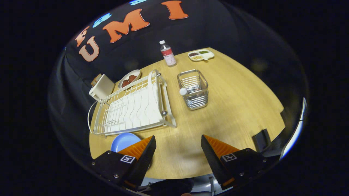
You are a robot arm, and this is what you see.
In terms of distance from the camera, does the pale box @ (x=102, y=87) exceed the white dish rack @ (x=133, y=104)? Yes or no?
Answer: Yes
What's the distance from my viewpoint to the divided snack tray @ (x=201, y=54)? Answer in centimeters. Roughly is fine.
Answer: 47 cm from the camera.
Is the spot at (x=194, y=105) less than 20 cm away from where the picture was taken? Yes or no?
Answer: No
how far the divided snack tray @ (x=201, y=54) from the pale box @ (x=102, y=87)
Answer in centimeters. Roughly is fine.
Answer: Straight line: 69 cm.
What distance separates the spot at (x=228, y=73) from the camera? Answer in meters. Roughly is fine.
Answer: Approximately 0.34 m.
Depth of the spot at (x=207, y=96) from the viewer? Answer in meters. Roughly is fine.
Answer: I'd say 0.24 m.
